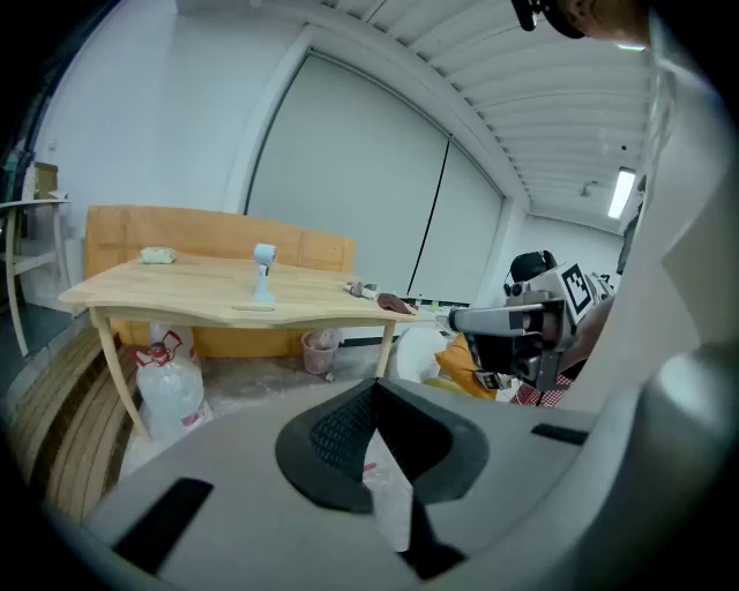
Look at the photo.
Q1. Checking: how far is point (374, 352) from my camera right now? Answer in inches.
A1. About 67.4 in from the camera.

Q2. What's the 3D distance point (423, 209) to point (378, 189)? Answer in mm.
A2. That's roughly 598 mm.

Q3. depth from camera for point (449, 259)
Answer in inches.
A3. The camera is 89.5 in from point (449, 259).

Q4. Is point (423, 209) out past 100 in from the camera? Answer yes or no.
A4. no

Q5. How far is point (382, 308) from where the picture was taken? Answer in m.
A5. Roughly 0.748 m.

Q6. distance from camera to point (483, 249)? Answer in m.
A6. 2.626 m, roughly.

